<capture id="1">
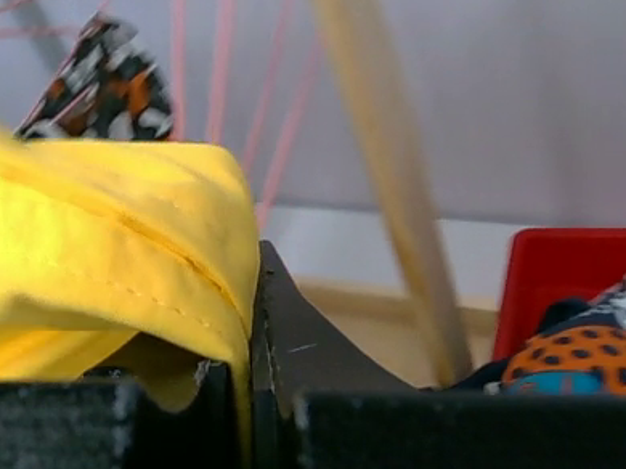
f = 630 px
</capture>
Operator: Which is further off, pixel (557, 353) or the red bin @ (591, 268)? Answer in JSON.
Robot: {"estimate": "red bin @ (591, 268)"}
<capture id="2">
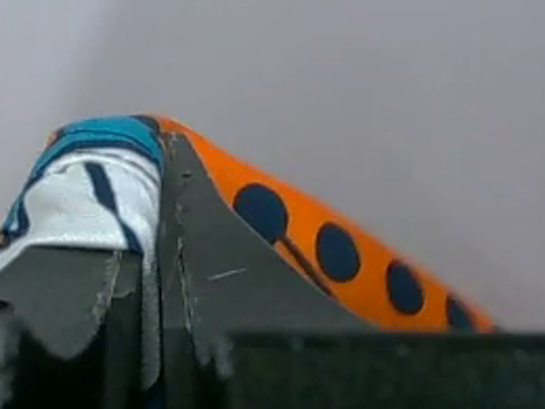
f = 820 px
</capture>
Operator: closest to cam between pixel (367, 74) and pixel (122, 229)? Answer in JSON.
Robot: {"estimate": "pixel (122, 229)"}
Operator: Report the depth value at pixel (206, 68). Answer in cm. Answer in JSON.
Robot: {"estimate_cm": 54.1}
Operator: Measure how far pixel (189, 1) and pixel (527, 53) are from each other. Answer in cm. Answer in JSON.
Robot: {"estimate_cm": 24.4}
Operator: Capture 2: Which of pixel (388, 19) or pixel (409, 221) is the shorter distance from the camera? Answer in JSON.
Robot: {"estimate": "pixel (388, 19)"}
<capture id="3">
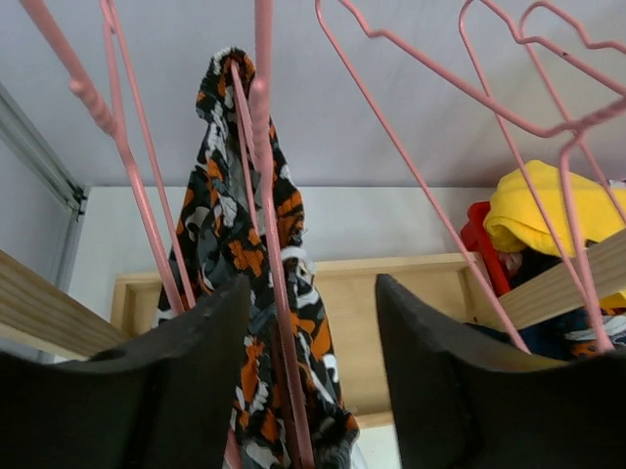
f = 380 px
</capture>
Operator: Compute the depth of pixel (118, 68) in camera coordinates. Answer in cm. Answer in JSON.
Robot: {"estimate_cm": 45.5}
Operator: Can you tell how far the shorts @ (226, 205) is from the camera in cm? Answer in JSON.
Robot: {"estimate_cm": 25.7}
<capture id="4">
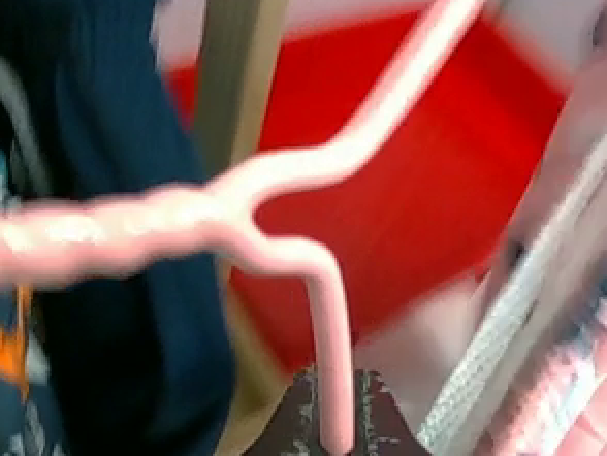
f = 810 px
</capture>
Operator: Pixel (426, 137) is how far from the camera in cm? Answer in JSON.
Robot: {"estimate_cm": 86.4}
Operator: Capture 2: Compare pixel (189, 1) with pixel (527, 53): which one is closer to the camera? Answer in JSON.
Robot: {"estimate": "pixel (189, 1)"}
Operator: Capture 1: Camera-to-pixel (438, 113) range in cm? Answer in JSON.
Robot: {"estimate_cm": 71.5}
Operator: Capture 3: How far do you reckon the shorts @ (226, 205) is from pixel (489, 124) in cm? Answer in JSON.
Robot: {"estimate_cm": 50.8}
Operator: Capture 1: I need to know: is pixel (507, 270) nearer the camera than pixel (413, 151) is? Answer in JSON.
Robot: {"estimate": false}
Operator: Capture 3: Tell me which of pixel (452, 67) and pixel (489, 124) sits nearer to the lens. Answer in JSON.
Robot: {"estimate": "pixel (452, 67)"}
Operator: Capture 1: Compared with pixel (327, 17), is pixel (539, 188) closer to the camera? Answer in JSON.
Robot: {"estimate": false}
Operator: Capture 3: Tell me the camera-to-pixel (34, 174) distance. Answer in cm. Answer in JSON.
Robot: {"estimate_cm": 56.9}
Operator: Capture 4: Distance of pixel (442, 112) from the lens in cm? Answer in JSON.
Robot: {"estimate_cm": 89.7}
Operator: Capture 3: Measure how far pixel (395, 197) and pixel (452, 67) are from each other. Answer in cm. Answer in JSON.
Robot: {"estimate_cm": 27.1}
